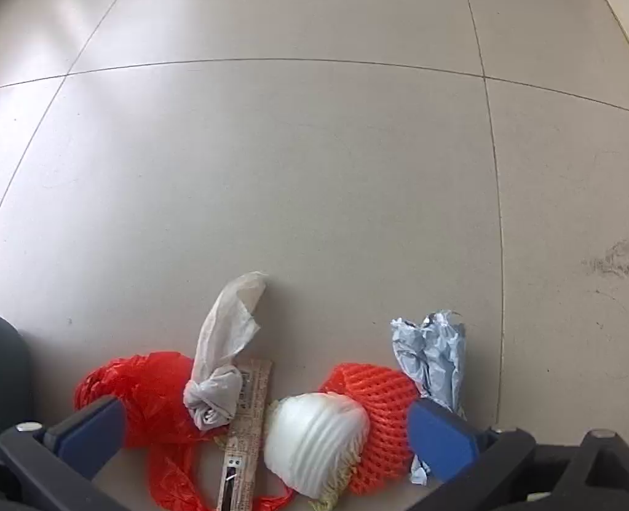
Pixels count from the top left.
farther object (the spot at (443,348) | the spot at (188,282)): the spot at (188,282)
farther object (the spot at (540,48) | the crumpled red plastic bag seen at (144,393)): the spot at (540,48)
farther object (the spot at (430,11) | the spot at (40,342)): the spot at (430,11)
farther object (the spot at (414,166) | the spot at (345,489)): the spot at (414,166)
